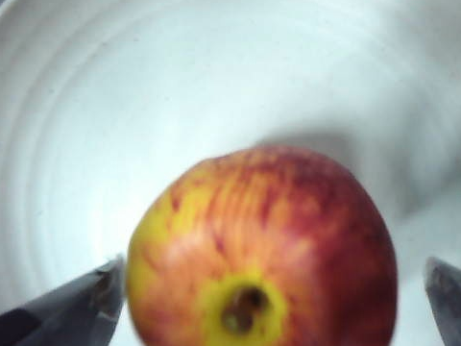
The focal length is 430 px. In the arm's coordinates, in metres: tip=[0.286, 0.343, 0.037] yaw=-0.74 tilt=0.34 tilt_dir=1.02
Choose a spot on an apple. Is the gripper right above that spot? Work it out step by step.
Apple: pixel (261, 322)
Spot straight below the gripper: (279, 269)
Error right in the image ~ -0.002 m
Error up in the image ~ -0.003 m
Image right, in the arm's axes = (cos(yaw), sin(yaw)) = (cos(-0.74), sin(-0.74)) = (0.738, -0.674)
Image up, in the arm's axes = (-sin(yaw), cos(yaw)) = (0.674, 0.738)
Move = error right * image right + error up * image up = -0.002 * (0.738, -0.674) + (-0.003) * (0.674, 0.738) = (-0.003, -0.001) m
Target = tip + move = (0.286, 0.343) + (-0.003, -0.001) = (0.283, 0.342) m
Length of the move = sqrt((-0.003)**2 + (-0.001)**2) = 0.003 m
Lined up (within 0.02 m)? 0.003 < 0.02, so yes
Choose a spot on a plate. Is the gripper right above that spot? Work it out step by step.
Plate: pixel (109, 101)
Spot straight below the gripper: (279, 269)
Error right in the image ~ -0.065 m
Error up in the image ~ 0.055 m
Image right, in the arm's axes = (cos(yaw), sin(yaw)) = (cos(-0.74), sin(-0.74)) = (0.738, -0.674)
Image up, in the arm's axes = (-sin(yaw), cos(yaw)) = (0.674, 0.738)
Move = error right * image right + error up * image up = -0.065 * (0.738, -0.674) + 0.055 * (0.674, 0.738) = (-0.011, 0.084) m
Target = tip + move = (0.286, 0.343) + (-0.011, 0.084) = (0.275, 0.427) m
Length of the move = sqrt((-0.011)**2 + 0.084**2) = 0.085 m
Lined up (within 0.02 m)? 0.085 >= 0.02, so no
